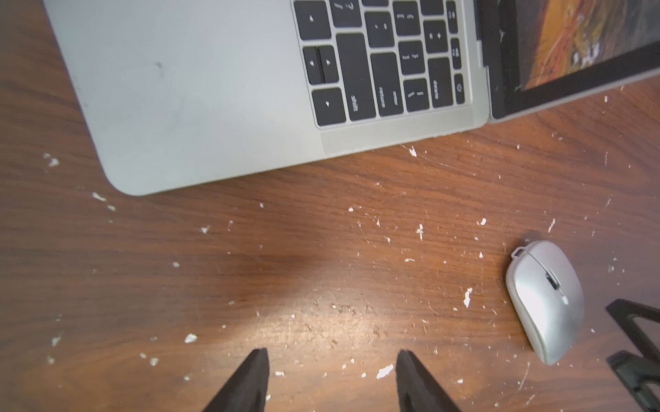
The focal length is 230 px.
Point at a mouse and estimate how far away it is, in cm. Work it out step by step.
Pixel: (544, 286)
Edges: (526, 246), (570, 347)
Size in pixels = sqrt((570 - 526)^2 + (347 - 246)^2) = 110 px
Actual size: about 10.1 cm
Distance = focal length * actual size / size in pixels = 230 * 10.1 / 110 = 21.1 cm
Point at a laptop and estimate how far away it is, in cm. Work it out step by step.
Pixel: (221, 89)
Edges: (77, 97), (577, 97)
Size in pixels = 577 - 77 = 500 px
Actual size: about 24.4 cm
Distance = focal length * actual size / size in pixels = 230 * 24.4 / 500 = 11.2 cm
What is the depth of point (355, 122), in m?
0.140
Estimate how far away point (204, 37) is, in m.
0.110
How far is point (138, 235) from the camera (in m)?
0.110
